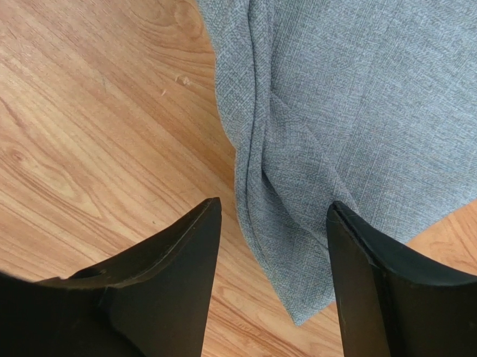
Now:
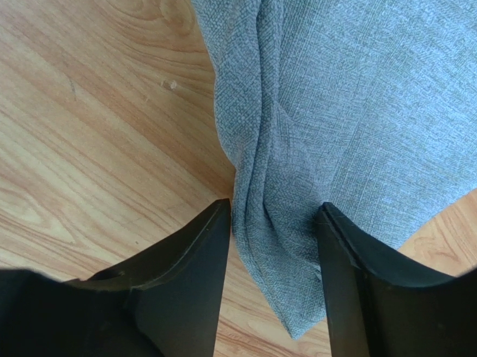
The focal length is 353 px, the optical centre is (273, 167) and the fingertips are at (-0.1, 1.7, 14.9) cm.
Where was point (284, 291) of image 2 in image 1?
[285, 274]
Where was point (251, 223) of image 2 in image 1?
[251, 203]
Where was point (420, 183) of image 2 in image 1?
[427, 181]
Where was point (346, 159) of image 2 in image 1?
[348, 153]
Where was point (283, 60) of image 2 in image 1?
[279, 57]
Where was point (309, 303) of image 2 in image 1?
[312, 290]
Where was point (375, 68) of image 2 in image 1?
[372, 68]
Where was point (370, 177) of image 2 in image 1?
[373, 171]
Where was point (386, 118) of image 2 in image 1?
[387, 115]
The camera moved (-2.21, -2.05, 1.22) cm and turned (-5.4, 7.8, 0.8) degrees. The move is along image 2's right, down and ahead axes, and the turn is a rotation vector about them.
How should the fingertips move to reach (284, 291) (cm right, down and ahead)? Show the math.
Same point in image 1: (285, 274)
Lens distortion: small
With the camera's turn undone = (285, 274) rotated by (5.4, -7.8, -0.8) degrees = (238, 239)
Parallax in y = 239 - 291 = -52 px
Pixels from centre = 239 - 167 = 72 px
Depth = (focal length × move down - pixels from centre × move ahead) / parallax = (353 × (-2.05) - 72 × 1.22) / (-52) = (-723.65 - 87.84) / (-52) = -811.49 / (-52) = 15.6 cm
Right of the camera = (x - centre x) × depth / focal length = (284 - 273) × 15.6 / 353 = 0.5 cm
Down from the camera = (y - centre y) × depth / focal length = (291 - 167) × 15.6 / 353 = 5.5 cm
Offset = (right, down, depth) - fingertips = (0.5, 5.5, 15.6) - (-0.1, 1.7, 14.9) = (0.6, 3.8, 0.7) cm
Would closing now pinch that exact spot? no
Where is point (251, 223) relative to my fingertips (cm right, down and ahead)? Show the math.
Same point in image 1: (251, 203)
Lens distortion: small
With the camera's turn undone = (251, 203) rotated by (5.4, -7.8, -0.8) degrees = (203, 171)
Parallax in y = 171 - 223 = -52 px
Pixels from centre = 171 - 167 = 4 px
Depth = (focal length × move down - pixels from centre × move ahead) / parallax = (353 × (-2.05) - 4 × 1.22) / (-52) = (-723.65 - 4.88) / (-52) = -728.53 / (-52) = 14.0 cm
Right of the camera = (x - centre x) × depth / focal length = (251 - 273) × 14.0 / 353 = -0.9 cm
Down from the camera = (y - centre y) × depth / focal length = (223 - 167) × 14.0 / 353 = 2.2 cm
Offset = (right, down, depth) - fingertips = (-0.9, 2.2, 14.0) - (-0.1, 1.7, 14.9) = (-0.8, 0.5, -0.9) cm
Would closing now pinch that exact spot? yes
